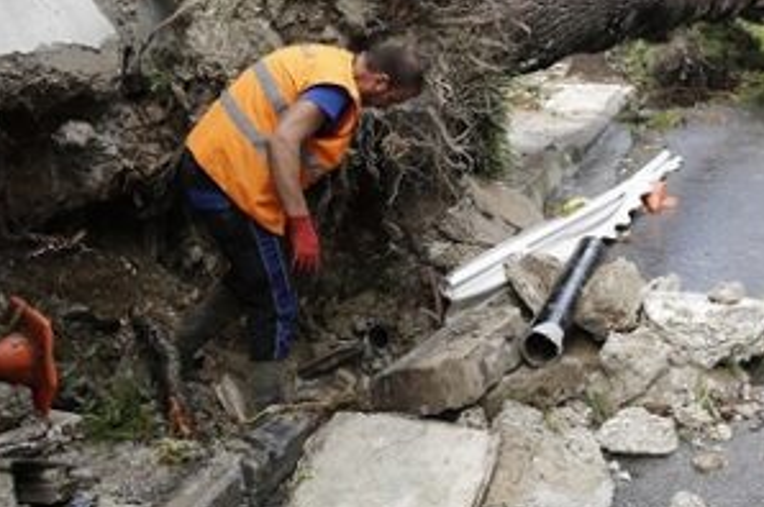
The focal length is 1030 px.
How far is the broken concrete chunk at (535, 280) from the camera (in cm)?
466.4
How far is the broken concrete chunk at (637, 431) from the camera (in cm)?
377.7
